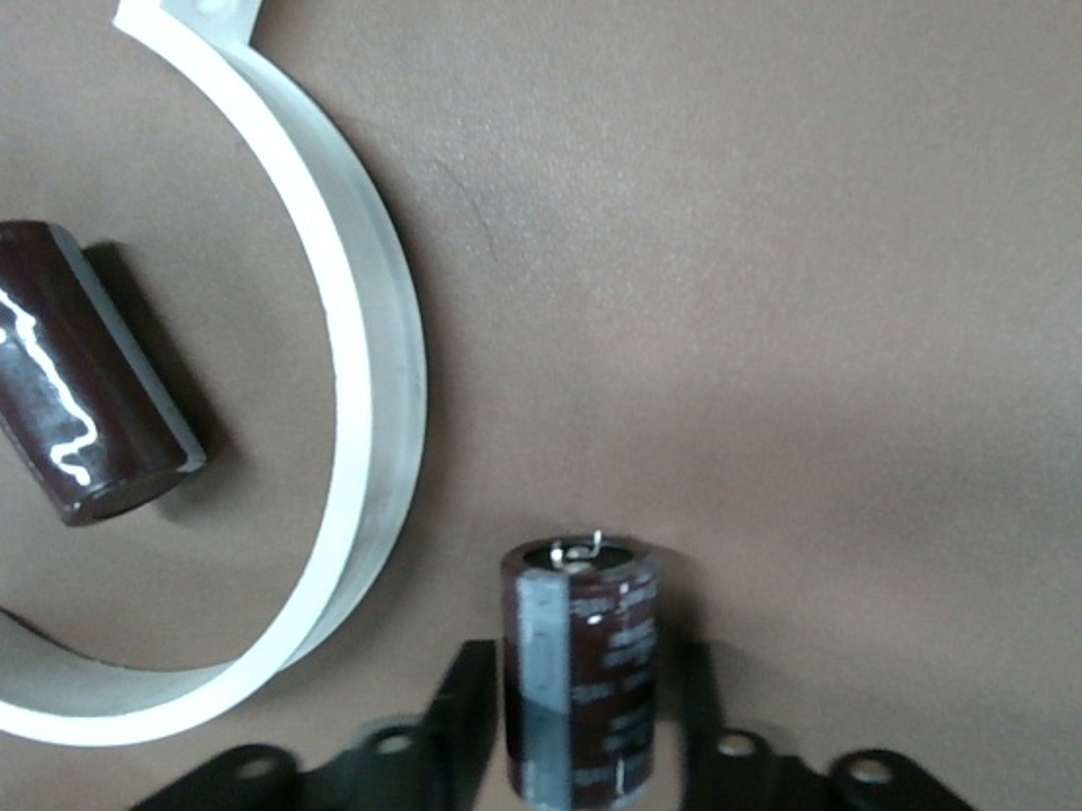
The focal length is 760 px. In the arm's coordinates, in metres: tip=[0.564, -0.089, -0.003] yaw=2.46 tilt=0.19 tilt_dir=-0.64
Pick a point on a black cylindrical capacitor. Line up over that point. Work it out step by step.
Black cylindrical capacitor: pixel (92, 422)
Spot straight below the gripper: (582, 711)
Error right in the image ≈ -0.098 m
Error up in the image ≈ 0.066 m
Image right, in the arm's axes = (cos(yaw), sin(yaw)) = (cos(2.46), sin(2.46)) = (-0.777, 0.630)
Image up, in the arm's axes = (-sin(yaw), cos(yaw)) = (-0.630, -0.777)
Move = error right × image right + error up × image up = -0.098 × (-0.777, 0.630) + 0.066 × (-0.630, -0.777) = (0.035, -0.113) m
Goal = tip + move = (0.564, -0.089) + (0.035, -0.113) = (0.599, -0.202) m
Length of the move = √(0.035² + (-0.113)²) = 0.118 m
Lined up to begin with (within 0.02 m)? 0.118 ≥ 0.02, so no
